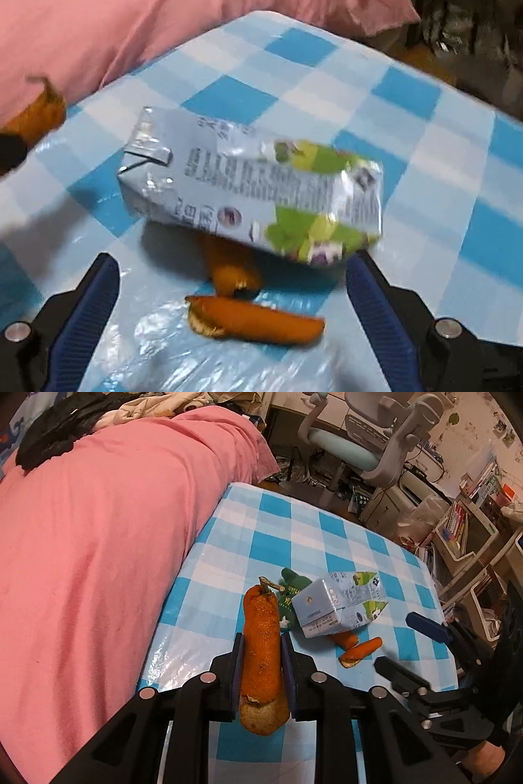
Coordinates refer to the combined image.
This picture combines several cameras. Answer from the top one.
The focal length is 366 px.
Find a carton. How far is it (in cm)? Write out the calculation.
Location: (257, 192)
Edges: (238, 242), (270, 131)
Span in pixels = sqrt((270 - 238)**2 + (242 - 131)**2) = 116 px
Physical span ~ 5.9 cm
Depth = focal length * physical span / span in pixels = 366 * 5.9 / 116 = 18.6 cm
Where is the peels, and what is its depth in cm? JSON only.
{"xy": [254, 322], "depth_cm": 15.7}
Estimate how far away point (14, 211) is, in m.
0.22
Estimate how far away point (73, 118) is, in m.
0.28
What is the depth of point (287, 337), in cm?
15.6
